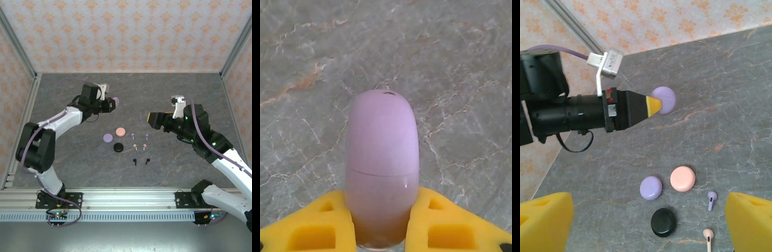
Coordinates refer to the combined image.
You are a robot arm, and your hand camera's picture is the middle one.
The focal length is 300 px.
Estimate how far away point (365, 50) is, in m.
0.266
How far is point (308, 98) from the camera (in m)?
0.227
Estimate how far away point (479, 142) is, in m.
0.301
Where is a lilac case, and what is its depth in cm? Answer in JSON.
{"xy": [382, 159], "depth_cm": 7.4}
